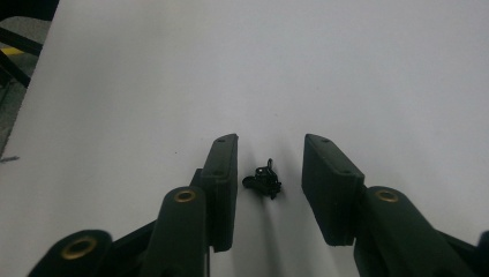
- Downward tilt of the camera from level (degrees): 59
